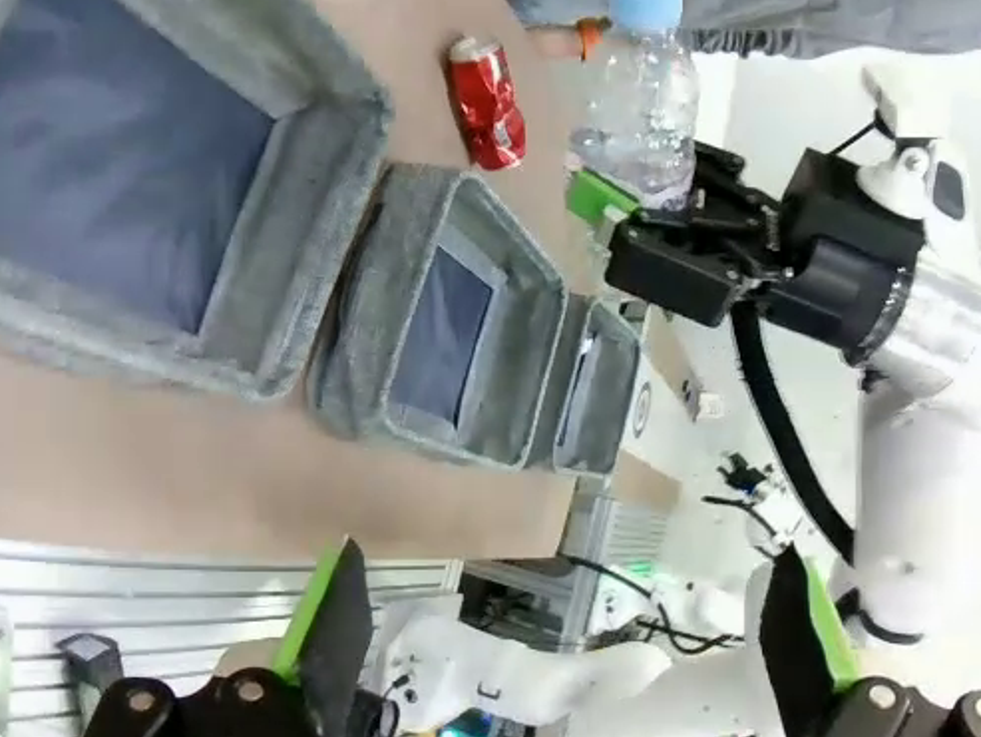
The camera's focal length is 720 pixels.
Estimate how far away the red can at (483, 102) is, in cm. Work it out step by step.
Real span ≈ 5.5 cm
Opposite edges: (458, 110), (514, 94)
Span in the image = √((514 − 458)² + (110 − 94)²) = 58 px
Distance = focal length × real span / span in the image = 720 × 5.5 / 58 = 68.3 cm
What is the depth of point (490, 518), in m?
0.917
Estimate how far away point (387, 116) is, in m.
0.455
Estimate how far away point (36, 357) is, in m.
0.328
